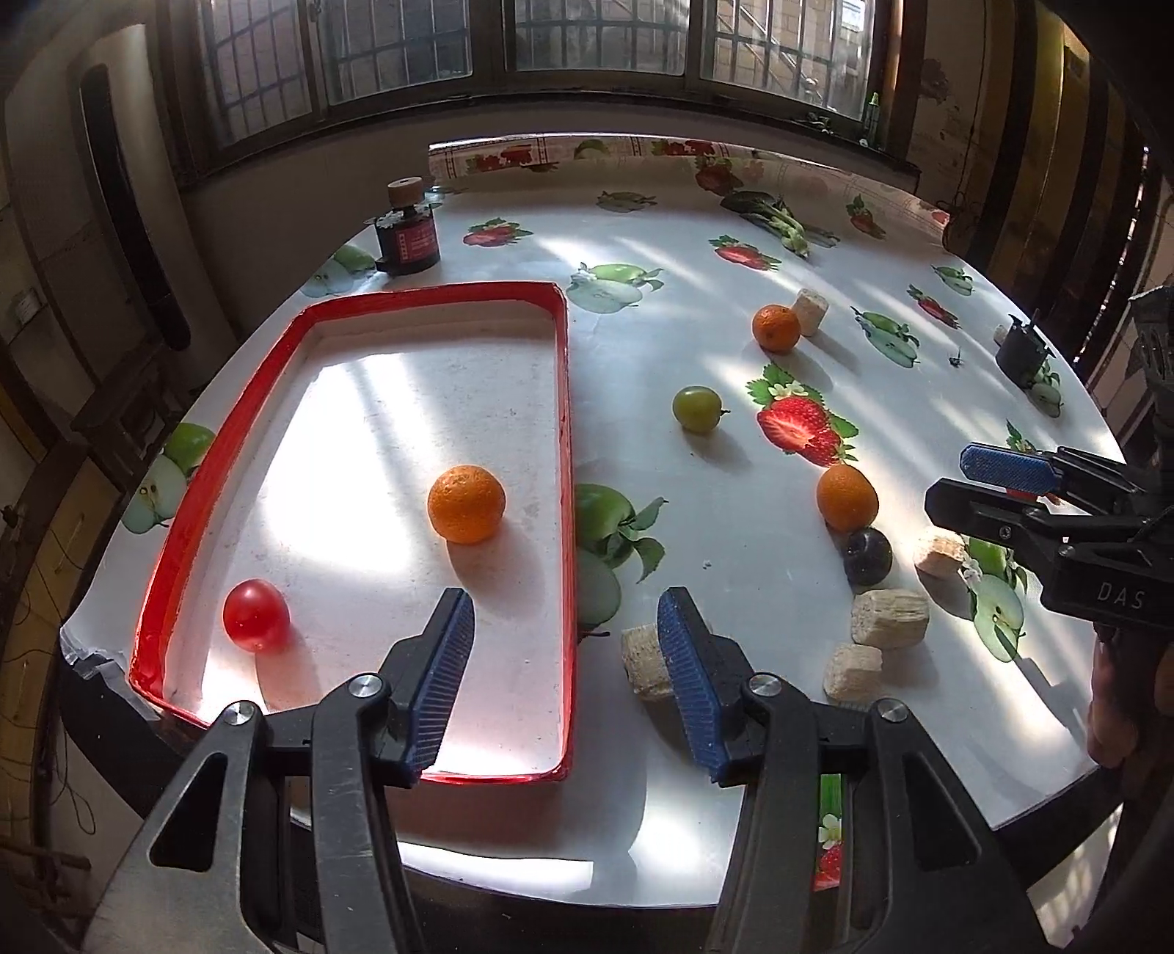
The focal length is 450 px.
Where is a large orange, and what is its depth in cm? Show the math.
Position in the image: (467, 498)
Edges: (466, 465), (466, 544)
Apparent size = 544 - 465 = 79 px
Real size ≈ 3.4 cm
Depth = focal length * real size / apparent size = 450 * 3.4 / 79 = 19.4 cm
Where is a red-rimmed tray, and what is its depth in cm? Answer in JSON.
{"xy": [376, 392], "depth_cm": 27.1}
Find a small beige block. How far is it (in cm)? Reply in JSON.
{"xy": [886, 617], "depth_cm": 15.3}
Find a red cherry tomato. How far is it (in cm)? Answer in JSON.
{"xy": [254, 607], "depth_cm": 15.2}
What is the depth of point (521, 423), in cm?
25.2
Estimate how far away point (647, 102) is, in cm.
94.2
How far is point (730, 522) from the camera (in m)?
0.212
